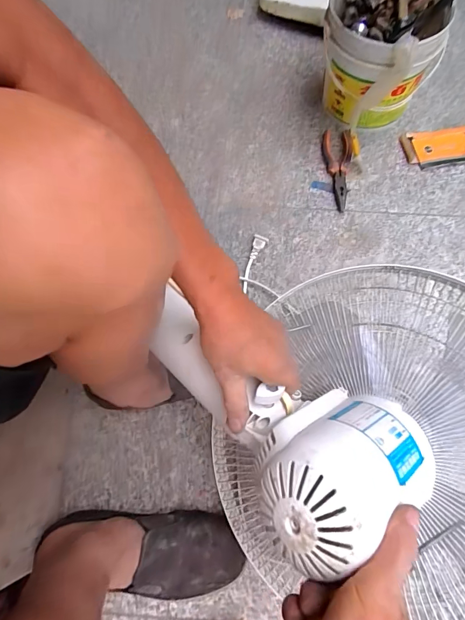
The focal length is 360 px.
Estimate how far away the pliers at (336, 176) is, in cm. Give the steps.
Edges: (341, 132), (341, 213)
Real span across the line of sight ≈ 15.6 cm
Apparent span = 213 − 132 = 81 px
Distance = focal length × real span ÷ apparent span = 360 × 15.6 ÷ 81 = 69.3 cm
